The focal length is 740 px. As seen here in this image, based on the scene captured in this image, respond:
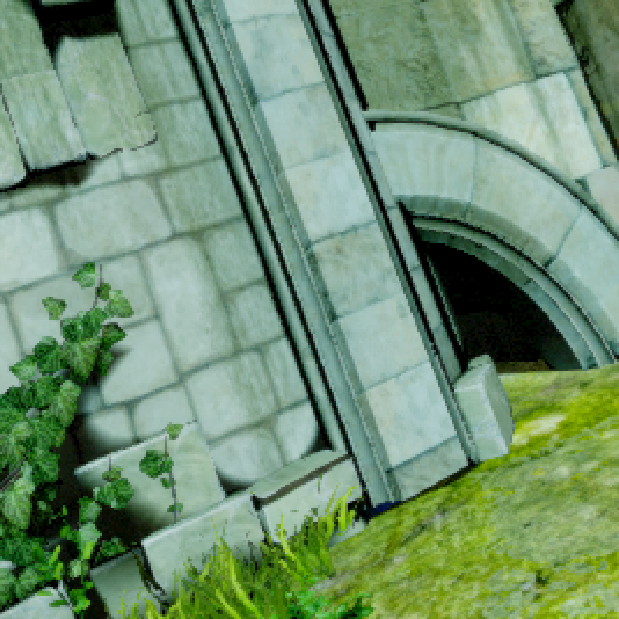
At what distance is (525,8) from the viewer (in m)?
5.93

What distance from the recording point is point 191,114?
14.8 feet

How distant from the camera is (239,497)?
4258 millimetres

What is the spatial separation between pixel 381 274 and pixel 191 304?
114 centimetres

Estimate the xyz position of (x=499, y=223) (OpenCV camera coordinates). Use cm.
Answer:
(142, -66, 548)

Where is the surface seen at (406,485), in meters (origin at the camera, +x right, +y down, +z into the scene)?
(0.55, 0.96, 4.42)

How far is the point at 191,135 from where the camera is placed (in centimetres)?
451

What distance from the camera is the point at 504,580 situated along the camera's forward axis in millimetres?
3295

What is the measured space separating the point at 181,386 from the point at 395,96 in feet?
8.67

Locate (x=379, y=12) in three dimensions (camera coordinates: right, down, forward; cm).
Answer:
(54, -229, 540)

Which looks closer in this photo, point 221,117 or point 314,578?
point 314,578

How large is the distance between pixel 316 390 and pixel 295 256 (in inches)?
31.1

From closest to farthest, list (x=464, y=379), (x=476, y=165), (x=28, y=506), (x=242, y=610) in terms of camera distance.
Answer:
(x=242, y=610), (x=28, y=506), (x=464, y=379), (x=476, y=165)

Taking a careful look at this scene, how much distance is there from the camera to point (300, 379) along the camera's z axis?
4655 mm

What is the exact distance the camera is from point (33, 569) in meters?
4.03

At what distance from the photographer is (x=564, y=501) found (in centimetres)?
379

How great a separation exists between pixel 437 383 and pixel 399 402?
273 mm

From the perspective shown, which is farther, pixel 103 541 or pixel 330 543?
pixel 330 543

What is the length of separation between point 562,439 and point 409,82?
272 cm

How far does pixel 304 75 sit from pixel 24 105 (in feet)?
5.37

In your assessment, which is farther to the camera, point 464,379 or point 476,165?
point 476,165

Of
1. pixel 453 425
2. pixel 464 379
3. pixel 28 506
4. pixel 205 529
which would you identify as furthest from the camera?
pixel 464 379

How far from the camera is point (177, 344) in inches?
173
